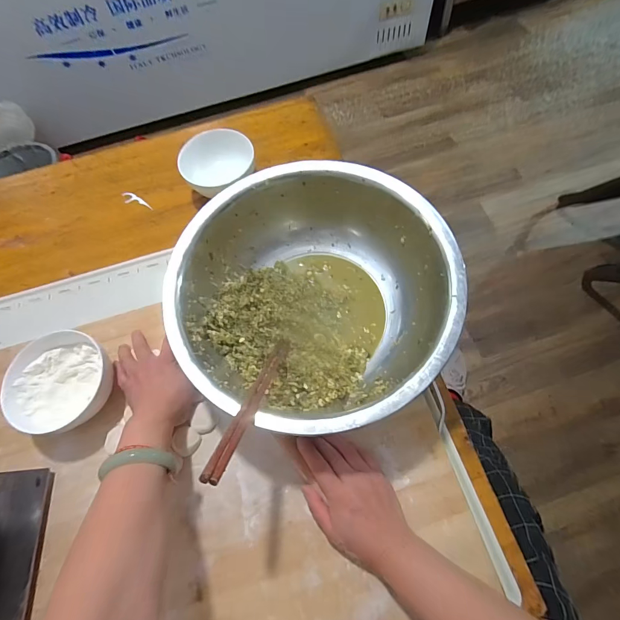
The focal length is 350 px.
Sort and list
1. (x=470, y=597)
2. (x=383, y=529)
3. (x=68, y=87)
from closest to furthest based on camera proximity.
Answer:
(x=470, y=597) → (x=383, y=529) → (x=68, y=87)

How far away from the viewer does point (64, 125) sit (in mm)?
1269

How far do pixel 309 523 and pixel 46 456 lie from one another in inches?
14.19

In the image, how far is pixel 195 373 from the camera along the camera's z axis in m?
0.370

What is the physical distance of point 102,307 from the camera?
57.9 centimetres

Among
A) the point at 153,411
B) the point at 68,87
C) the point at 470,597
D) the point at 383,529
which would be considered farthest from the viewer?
the point at 68,87

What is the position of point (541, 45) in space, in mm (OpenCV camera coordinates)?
(1052, -1200, 1594)

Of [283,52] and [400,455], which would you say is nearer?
[400,455]

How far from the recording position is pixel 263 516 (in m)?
0.419

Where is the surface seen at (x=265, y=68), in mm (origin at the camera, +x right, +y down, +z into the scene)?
(-173, -945, 1374)

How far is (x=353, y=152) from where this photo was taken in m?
1.313

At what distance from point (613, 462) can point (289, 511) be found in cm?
94.9

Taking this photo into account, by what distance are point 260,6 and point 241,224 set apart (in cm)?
118.4

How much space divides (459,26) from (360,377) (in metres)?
1.955

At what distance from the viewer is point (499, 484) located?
19.52 inches

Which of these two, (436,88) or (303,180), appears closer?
(303,180)

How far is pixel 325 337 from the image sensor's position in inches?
18.96

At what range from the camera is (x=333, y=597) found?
15.20 inches

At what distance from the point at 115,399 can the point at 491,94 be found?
1.743 m

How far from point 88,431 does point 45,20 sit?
49.43 inches

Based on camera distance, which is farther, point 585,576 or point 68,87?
point 68,87

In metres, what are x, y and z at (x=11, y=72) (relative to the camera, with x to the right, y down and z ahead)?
(-0.956, -0.760, 1.124)

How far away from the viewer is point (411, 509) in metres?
0.414
